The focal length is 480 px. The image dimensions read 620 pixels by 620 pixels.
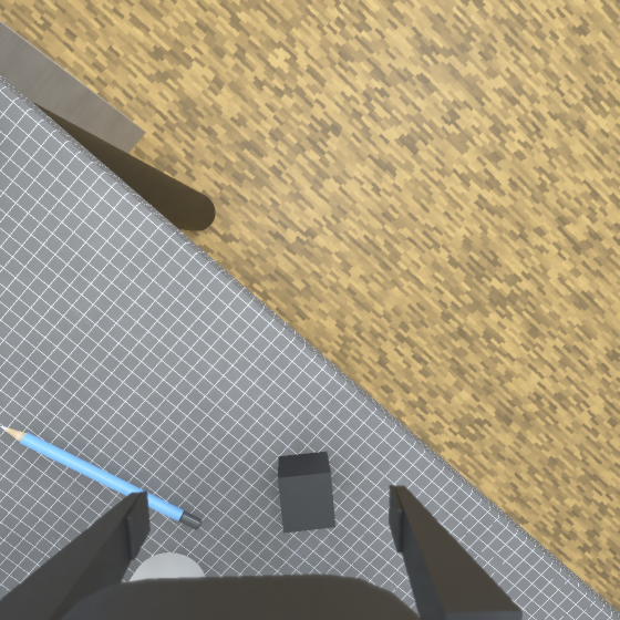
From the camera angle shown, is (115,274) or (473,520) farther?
(473,520)

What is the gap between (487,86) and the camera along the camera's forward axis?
1146 millimetres

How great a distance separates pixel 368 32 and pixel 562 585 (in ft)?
3.73

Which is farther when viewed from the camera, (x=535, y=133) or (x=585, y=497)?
(x=585, y=497)

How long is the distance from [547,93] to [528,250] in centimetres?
37.3

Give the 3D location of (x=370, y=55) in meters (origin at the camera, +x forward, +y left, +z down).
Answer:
(1.124, -0.140, -0.591)

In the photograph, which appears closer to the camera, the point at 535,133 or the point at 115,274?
the point at 115,274

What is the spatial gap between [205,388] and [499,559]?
0.24 metres

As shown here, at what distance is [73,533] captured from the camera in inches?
13.04

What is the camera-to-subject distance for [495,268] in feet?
3.96

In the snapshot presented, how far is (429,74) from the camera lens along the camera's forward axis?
1.14 meters

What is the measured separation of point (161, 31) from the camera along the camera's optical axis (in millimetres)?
1097

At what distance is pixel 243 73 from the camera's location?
44.00 inches

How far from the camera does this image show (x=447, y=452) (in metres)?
1.27

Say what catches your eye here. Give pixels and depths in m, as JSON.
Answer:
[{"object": "pen", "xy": [102, 476], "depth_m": 0.319}, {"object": "block", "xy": [306, 492], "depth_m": 0.302}]

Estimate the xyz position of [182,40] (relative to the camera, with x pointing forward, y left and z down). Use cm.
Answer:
(110.2, 29.2, -61.5)

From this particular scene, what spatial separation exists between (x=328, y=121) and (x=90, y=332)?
96.6 centimetres

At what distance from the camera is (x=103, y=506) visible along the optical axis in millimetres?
330
